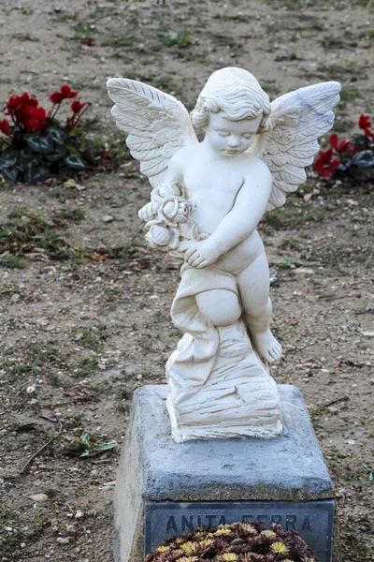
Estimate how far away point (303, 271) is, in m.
6.84
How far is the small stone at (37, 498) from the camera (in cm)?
457.0
